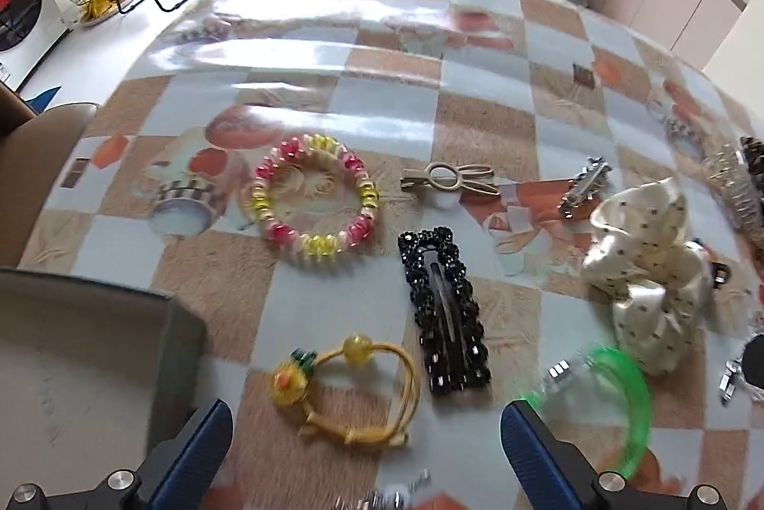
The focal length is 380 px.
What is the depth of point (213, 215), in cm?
19.1
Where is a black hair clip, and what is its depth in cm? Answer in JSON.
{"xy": [446, 311], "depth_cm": 16.8}
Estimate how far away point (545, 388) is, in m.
0.159
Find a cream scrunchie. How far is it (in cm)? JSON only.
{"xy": [656, 275], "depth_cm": 15.3}
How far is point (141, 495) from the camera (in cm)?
6.4
